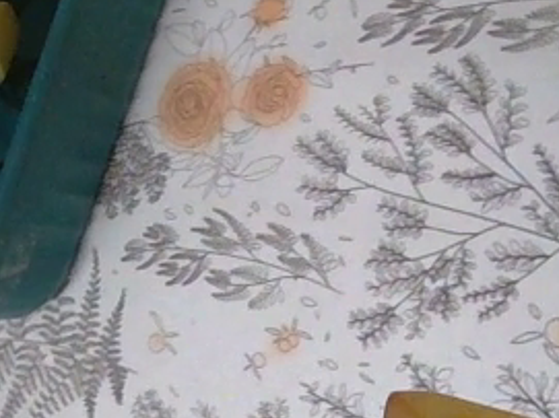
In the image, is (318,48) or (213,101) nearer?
(318,48)

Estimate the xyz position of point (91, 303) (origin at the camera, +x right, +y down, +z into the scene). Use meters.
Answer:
(-0.086, 0.044, 0.368)

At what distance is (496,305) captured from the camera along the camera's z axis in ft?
0.89

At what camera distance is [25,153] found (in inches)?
12.44

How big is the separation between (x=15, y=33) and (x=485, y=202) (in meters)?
0.20

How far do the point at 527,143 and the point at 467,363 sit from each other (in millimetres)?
73

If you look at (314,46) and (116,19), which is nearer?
(314,46)

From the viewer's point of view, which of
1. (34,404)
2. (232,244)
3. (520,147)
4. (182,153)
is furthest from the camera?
(34,404)

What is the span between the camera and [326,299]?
30.2 centimetres

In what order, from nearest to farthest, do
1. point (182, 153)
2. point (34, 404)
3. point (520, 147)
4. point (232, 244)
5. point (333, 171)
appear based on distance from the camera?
point (520, 147) → point (333, 171) → point (232, 244) → point (182, 153) → point (34, 404)

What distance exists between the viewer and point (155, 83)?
1.205 ft

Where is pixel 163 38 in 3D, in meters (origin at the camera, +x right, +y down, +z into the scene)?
(-0.054, -0.080, 0.368)

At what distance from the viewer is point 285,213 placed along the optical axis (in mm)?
318

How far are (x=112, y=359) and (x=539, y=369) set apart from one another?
0.18m

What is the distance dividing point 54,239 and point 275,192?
10.5 centimetres

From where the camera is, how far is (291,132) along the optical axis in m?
0.32

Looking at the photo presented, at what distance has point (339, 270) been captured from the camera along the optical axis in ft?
0.99

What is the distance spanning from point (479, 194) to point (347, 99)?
0.06m

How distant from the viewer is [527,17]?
276 millimetres

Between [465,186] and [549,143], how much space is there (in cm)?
3.0

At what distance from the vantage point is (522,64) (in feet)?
0.90

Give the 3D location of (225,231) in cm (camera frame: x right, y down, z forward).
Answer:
(-2.2, 0.9, 33.3)

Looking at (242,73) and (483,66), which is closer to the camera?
(483,66)
